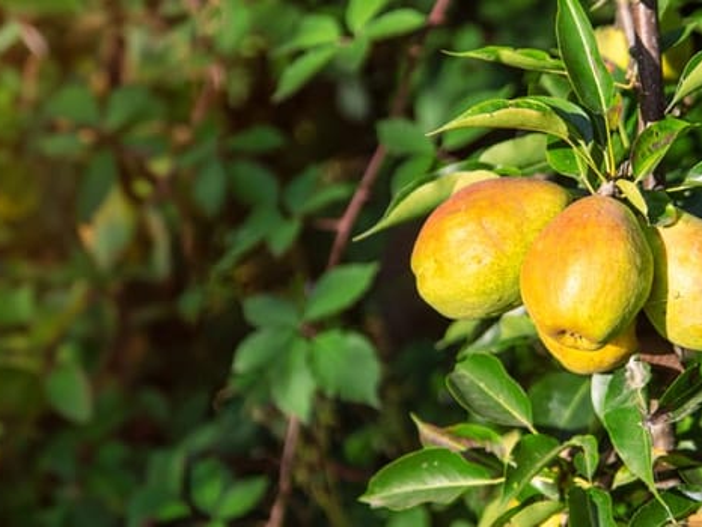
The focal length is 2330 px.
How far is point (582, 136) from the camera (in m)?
1.099
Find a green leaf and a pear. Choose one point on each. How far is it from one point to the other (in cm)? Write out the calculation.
Green leaf: pixel (523, 118), depth ≈ 108.4 cm
Pear: pixel (589, 283), depth ≈ 100.7 cm
Gap in the image plane ≈ 7.7 cm
Depth gap = 108.4 - 100.7 = 7.7 cm
Total distance = sqrt(gap in the image plane^2 + depth gap^2) = sqrt(7.7^2 + 7.7^2) = 10.9 cm
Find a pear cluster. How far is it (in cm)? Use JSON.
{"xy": [585, 270], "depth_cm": 100.5}
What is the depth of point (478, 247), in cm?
107.6
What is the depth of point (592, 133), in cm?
110.5
